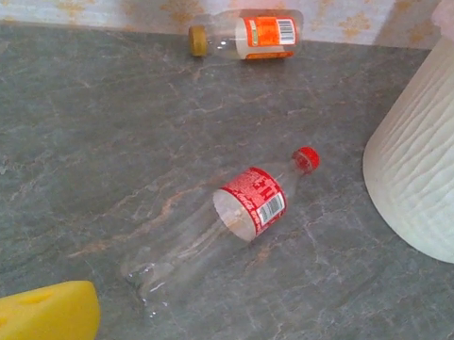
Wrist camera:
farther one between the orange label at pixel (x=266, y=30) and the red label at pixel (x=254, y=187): the orange label
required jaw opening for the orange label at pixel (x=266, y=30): 4.1 centimetres
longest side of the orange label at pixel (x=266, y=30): 7.1 centimetres
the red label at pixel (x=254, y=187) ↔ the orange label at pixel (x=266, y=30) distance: 25.7 centimetres
